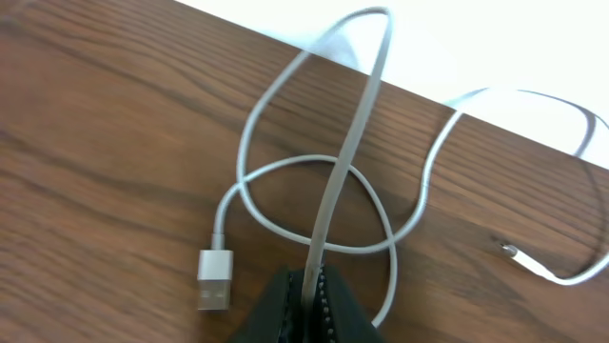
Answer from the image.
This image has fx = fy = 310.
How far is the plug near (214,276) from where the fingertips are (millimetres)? 66 millimeters.
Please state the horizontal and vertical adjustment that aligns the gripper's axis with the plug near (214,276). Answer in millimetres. Left 42 millimeters, down 35 millimeters.
